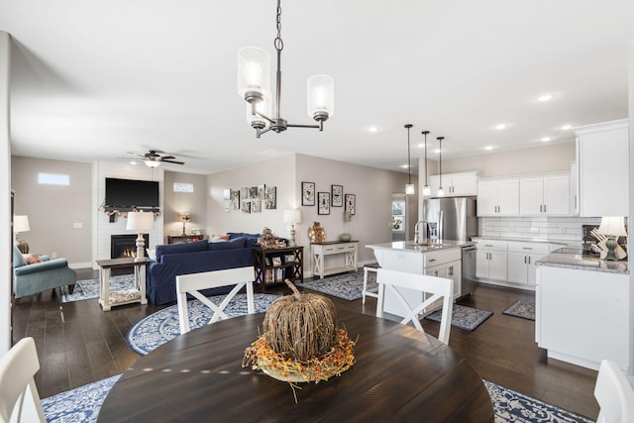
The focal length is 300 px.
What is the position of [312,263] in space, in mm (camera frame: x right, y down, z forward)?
(-97, 1124, 6516)

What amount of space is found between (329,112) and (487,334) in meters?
3.09

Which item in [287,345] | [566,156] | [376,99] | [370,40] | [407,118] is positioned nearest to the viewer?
[287,345]

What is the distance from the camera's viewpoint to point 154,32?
7.22ft

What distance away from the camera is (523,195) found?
18.2ft

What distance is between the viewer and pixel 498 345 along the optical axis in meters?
3.04

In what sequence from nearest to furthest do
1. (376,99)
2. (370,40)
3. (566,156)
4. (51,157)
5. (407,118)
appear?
(370,40) < (376,99) < (407,118) < (566,156) < (51,157)

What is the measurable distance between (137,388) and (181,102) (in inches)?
133

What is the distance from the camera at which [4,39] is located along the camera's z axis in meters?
2.21

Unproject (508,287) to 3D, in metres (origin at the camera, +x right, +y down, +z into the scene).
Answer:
(3.49, 1.39, 5.43)

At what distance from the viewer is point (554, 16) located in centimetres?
203

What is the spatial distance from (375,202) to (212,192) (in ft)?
16.5

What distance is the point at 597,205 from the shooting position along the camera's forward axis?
9.32 ft

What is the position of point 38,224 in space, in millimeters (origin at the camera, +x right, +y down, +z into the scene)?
(-6430, 297, 6883)

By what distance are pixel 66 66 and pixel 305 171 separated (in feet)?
14.1

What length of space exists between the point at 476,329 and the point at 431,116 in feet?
8.95

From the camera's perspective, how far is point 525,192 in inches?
218

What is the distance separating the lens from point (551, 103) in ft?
11.6

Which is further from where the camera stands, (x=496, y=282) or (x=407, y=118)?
(x=496, y=282)

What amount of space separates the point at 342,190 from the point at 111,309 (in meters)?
5.00

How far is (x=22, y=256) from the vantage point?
4.58 metres

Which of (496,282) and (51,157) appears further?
(51,157)

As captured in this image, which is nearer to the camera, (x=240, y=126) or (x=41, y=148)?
(x=240, y=126)
